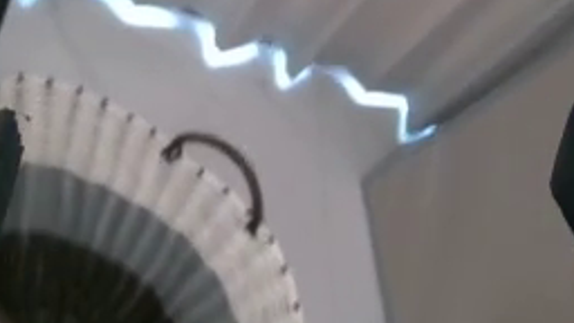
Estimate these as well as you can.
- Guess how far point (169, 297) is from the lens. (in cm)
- About 107.1 centimeters from the camera.
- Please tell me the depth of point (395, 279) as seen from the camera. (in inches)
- Roughly 63.3 inches from the viewpoint.
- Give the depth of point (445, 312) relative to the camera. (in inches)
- It's roughly 58.4 inches from the lens.
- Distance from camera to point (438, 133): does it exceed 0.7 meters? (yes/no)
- Yes
